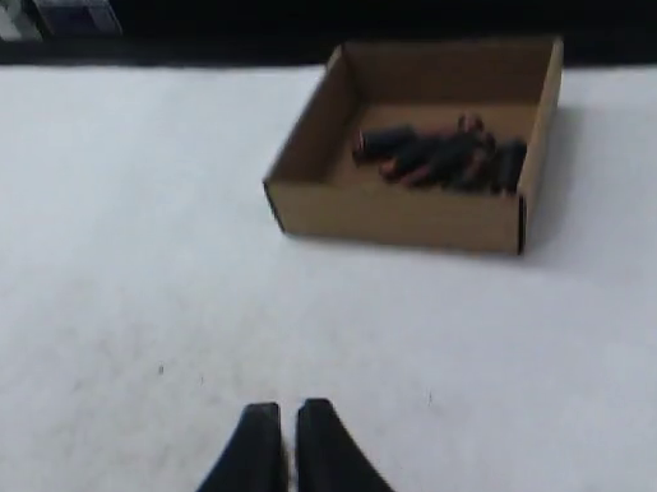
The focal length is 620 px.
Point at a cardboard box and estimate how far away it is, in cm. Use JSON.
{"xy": [393, 217], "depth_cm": 36.3}
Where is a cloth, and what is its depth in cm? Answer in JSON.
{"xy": [63, 255], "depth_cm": 45.9}
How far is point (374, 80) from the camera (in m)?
0.469
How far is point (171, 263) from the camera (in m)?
0.421
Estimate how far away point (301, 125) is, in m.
0.414
